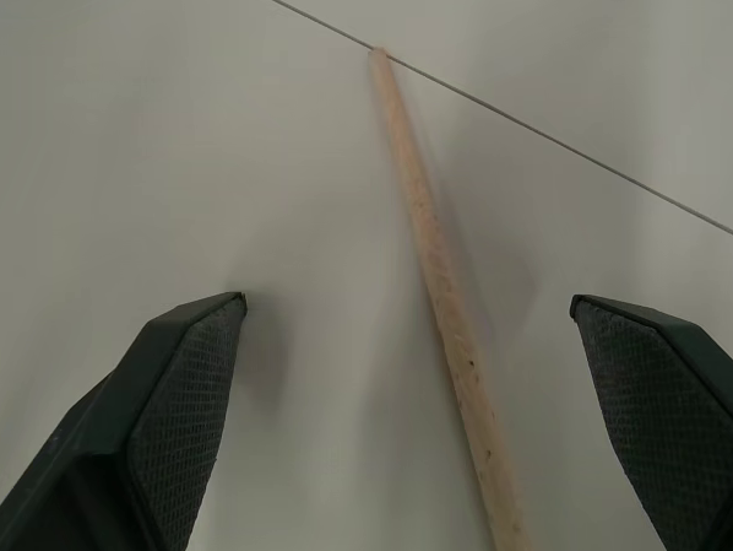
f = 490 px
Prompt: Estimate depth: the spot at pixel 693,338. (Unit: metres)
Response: From where the picture was taken, the spot at pixel 693,338 is about 0.071m away.

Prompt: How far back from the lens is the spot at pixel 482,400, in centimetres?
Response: The spot at pixel 482,400 appears at a camera distance of 9.9cm.

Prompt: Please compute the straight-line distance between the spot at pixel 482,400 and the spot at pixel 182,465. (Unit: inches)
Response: The vector from the spot at pixel 482,400 to the spot at pixel 182,465 has a length of 2.3in.

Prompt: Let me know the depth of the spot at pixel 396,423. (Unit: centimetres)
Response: Measured from the camera, the spot at pixel 396,423 is 9.9cm away.

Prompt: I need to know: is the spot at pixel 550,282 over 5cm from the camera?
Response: Yep.

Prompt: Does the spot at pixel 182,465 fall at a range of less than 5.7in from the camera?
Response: Yep.

